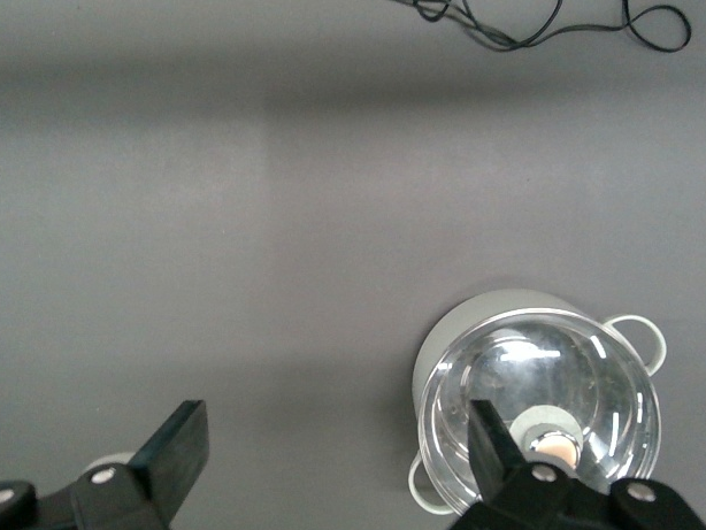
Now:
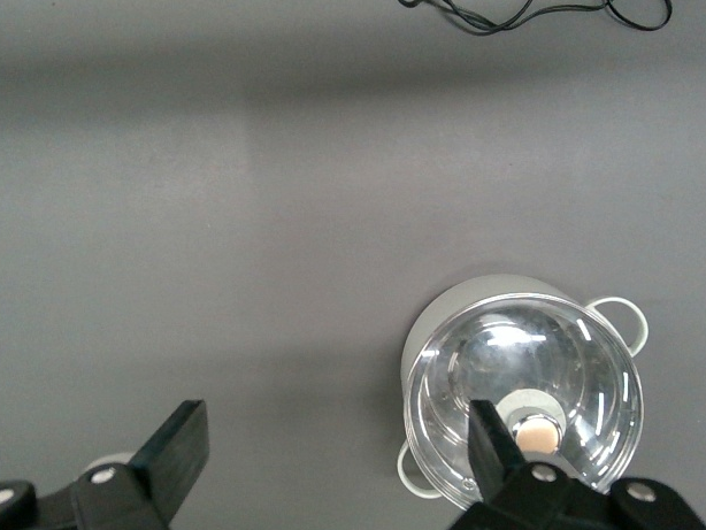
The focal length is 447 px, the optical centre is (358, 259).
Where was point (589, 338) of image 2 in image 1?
[604, 356]
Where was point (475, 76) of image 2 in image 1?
[494, 91]
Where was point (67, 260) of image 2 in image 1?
[79, 261]
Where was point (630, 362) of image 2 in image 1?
[647, 381]
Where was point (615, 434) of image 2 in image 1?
[631, 453]
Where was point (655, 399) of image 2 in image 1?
[669, 420]
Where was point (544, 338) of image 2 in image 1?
[559, 354]
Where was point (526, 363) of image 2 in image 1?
[542, 379]
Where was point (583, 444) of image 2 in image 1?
[598, 461]
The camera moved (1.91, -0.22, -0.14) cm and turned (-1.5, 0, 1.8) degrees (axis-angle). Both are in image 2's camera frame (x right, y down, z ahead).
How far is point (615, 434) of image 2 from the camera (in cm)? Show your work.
In image 1: (631, 453)
Lens distortion: small
Without the rotation = (631, 453) rotated by (1.5, 0, -1.8) degrees = (634, 431)
Parallax in x = 634 - 615 = 19 px
Pixels from centre = 634 - 358 = 276 px
Depth = (focal length * move right - pixels from centre * move ahead) / parallax = (447 * 1.91 - 276 * (-0.14)) / 19 = (853.77 - (-38.64)) / 19 = 892.41 / 19 = 47.0 cm
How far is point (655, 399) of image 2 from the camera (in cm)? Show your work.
In image 1: (669, 420)
Lens distortion: small
Without the rotation = (669, 420) rotated by (1.5, 0, -1.8) degrees = (671, 397)
Parallax in x = 671 - 655 = 16 px
Pixels from centre = 671 - 358 = 313 px
Depth = (focal length * move right - pixels from centre * move ahead) / parallax = (447 * 1.91 - 313 * (-0.14)) / 16 = (853.77 - (-43.82)) / 16 = 897.59 / 16 = 56.1 cm
